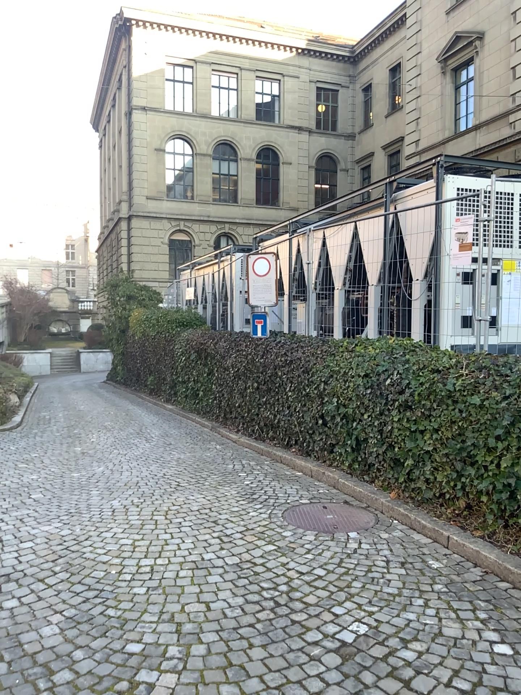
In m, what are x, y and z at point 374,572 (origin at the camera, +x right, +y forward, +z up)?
(0.69, 3.50, -1.40)

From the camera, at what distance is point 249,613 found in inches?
121

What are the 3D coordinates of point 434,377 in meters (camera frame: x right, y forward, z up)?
(1.37, 4.55, -0.29)

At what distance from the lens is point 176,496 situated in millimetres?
4934

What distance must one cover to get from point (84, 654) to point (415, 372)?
3.18m

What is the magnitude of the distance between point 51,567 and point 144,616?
88 centimetres

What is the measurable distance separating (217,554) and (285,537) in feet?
1.72

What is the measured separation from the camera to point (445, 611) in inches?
120

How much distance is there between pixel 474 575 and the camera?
343 centimetres

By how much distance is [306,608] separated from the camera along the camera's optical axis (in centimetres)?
311

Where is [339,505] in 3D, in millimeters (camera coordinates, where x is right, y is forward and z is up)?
(656, 4781, -1356)

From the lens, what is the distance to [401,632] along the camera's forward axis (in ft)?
9.40

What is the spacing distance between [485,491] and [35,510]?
3.34 metres

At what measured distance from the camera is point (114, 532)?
416 cm

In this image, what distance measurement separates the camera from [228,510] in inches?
182

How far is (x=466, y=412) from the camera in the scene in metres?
4.19
